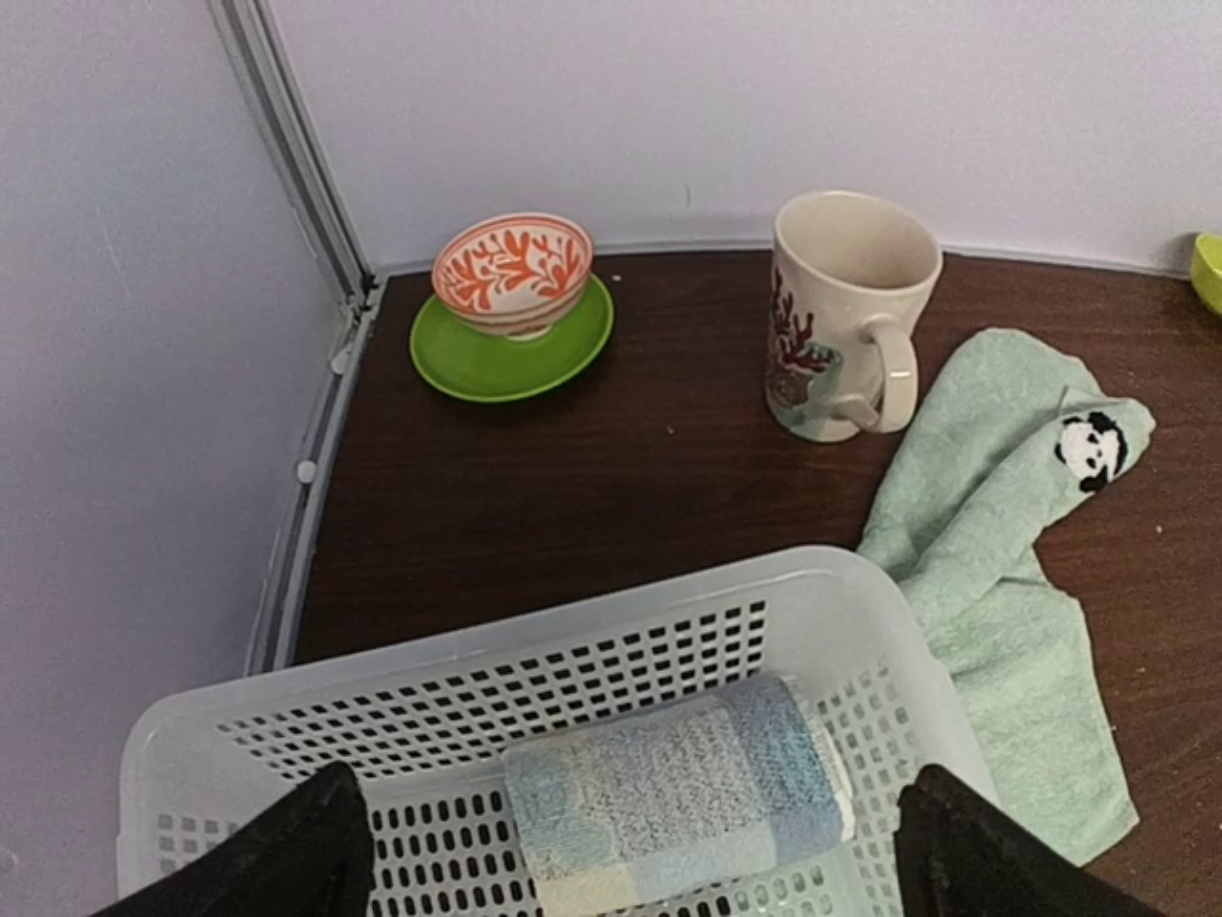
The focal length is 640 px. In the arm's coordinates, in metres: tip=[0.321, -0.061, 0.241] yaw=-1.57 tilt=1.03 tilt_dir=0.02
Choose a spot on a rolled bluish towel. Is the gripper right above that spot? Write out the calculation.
Rolled bluish towel: at (667, 793)
Spot straight below the gripper: (650, 844)
Offset right in the image ≈ 0.006 m
Offset up in the image ≈ 0.022 m
Image right, in the arm's axes = (cos(yaw), sin(yaw)) = (cos(-1.57), sin(-1.57)) = (0.001, -1.000)
Image up, in the arm's axes = (-sin(yaw), cos(yaw)) = (1.000, 0.001)
Move = offset right × image right + offset up × image up = 0.006 × (0.001, -1.000) + 0.022 × (1.000, 0.001) = (0.022, -0.006) m
Goal = tip + move = (0.321, -0.061) + (0.022, -0.006) = (0.343, -0.067) m
Distance to move = √(0.022² + (-0.006)²) = 0.023 m
Lined up (within 0.02 m)? 0.023 ≥ 0.02, so no
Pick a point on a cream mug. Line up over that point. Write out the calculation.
Cream mug: at (841, 314)
Spot straight below the gripper: (650, 844)
Offset right in the image ≈ 0.099 m
Offset up in the image ≈ 0.230 m
Image right, in the arm's axes = (cos(yaw), sin(yaw)) = (cos(-1.57), sin(-1.57)) = (0.001, -1.000)
Image up, in the arm's axes = (-sin(yaw), cos(yaw)) = (1.000, 0.001)
Move = offset right × image right + offset up × image up = 0.099 × (0.001, -1.000) + 0.230 × (1.000, 0.001) = (0.230, -0.099) m
Goal = tip + move = (0.321, -0.061) + (0.230, -0.099) = (0.551, -0.160) m
Distance to move = √(0.230² + (-0.099)²) = 0.250 m
Lined up already (within 0.02 m)? 0.250 ≥ 0.02, so no
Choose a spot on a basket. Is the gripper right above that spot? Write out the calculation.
Basket: at (575, 608)
Spot straight below the gripper: (650, 844)
Offset right in the image ≈ -0.027 m
Offset up in the image ≈ 0.085 m
Image right, in the arm's axes = (cos(yaw), sin(yaw)) = (cos(-1.57), sin(-1.57)) = (0.001, -1.000)
Image up, in the arm's axes = (-sin(yaw), cos(yaw)) = (1.000, 0.001)
Move = offset right × image right + offset up × image up = -0.027 × (0.001, -1.000) + 0.085 × (1.000, 0.001) = (0.085, 0.027) m
Goal = tip + move = (0.321, -0.061) + (0.085, 0.027) = (0.406, -0.034) m
Distance to move = √(0.085² + 0.027²) = 0.089 m
Lined up (within 0.02 m)? 0.089 ≥ 0.02, so no
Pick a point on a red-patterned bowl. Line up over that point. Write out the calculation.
Red-patterned bowl: at (512, 274)
Spot straight below the gripper: (650, 844)
Offset right in the image ≈ -0.101 m
Offset up in the image ≈ 0.387 m
Image right, in the arm's axes = (cos(yaw), sin(yaw)) = (cos(-1.57), sin(-1.57)) = (0.001, -1.000)
Image up, in the arm's axes = (-sin(yaw), cos(yaw)) = (1.000, 0.001)
Move = offset right × image right + offset up × image up = -0.101 × (0.001, -1.000) + 0.387 × (1.000, 0.001) = (0.387, 0.101) m
Goal = tip + move = (0.321, -0.061) + (0.387, 0.101) = (0.708, 0.040) m
Distance to move = √(0.387² + 0.101²) = 0.400 m
Lined up already (within 0.02 m)? 0.400 ≥ 0.02, so no
